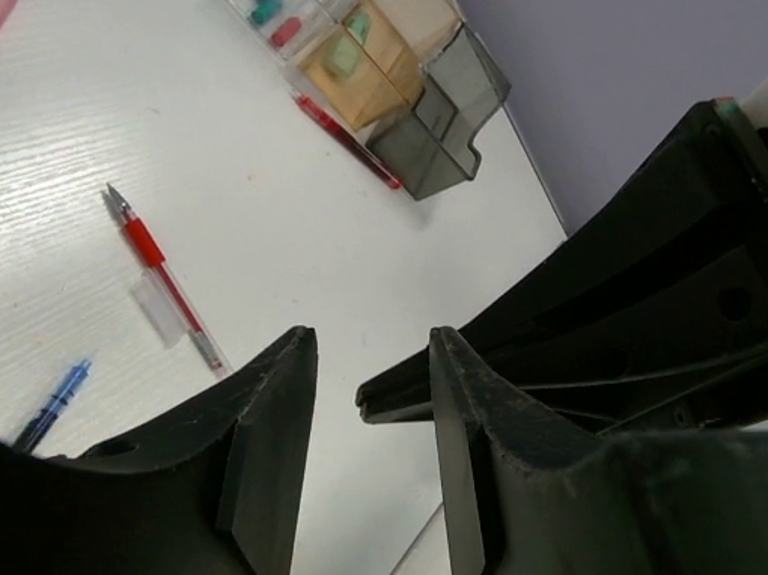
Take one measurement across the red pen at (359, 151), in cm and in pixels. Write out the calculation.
Physical size: about 11.6 cm
Opposite edges: (295, 95), (399, 186)
Apparent size = sqrt((399 - 295)^2 + (186 - 95)^2) = 138 px
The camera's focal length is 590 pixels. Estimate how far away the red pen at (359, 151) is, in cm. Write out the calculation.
Depth = focal length * physical size / apparent size = 590 * 11.6 / 138 = 49.6 cm
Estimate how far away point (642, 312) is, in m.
0.14
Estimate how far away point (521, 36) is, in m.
0.71
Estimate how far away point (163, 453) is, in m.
0.07
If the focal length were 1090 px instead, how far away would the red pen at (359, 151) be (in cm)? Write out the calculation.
Depth = focal length * physical size / apparent size = 1090 * 11.6 / 138 = 91.6 cm
